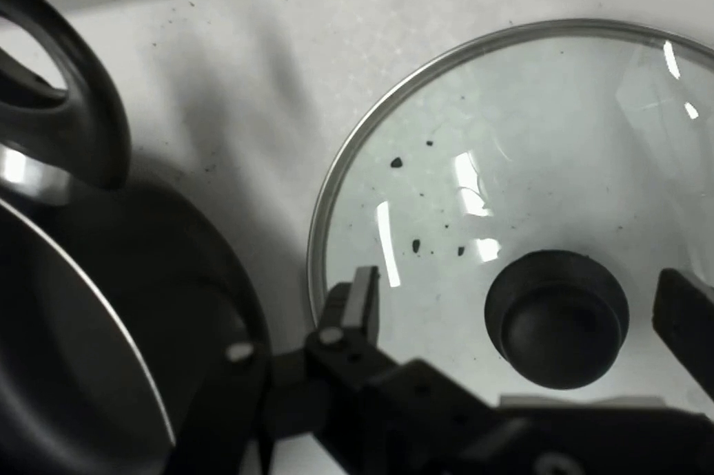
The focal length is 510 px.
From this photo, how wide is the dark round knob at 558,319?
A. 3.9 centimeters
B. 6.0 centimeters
B
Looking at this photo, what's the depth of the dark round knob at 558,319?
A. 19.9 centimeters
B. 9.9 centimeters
A
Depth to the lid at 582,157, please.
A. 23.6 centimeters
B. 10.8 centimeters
A
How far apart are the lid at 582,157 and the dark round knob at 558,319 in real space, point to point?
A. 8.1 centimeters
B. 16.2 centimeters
A
